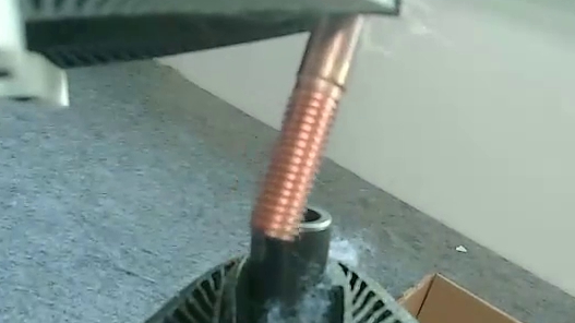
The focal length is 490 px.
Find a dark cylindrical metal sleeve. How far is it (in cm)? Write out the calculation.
Location: (285, 285)
Edge pixels: (240, 288), (331, 288)
Span in pixels = 331 - 240 = 91 px
True span ~ 2.1 cm
Depth = focal length * true span / span in pixels = 490 * 2.1 / 91 = 11.3 cm
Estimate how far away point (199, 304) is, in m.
0.102
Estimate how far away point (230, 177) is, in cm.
47.9
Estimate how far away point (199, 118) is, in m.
0.593
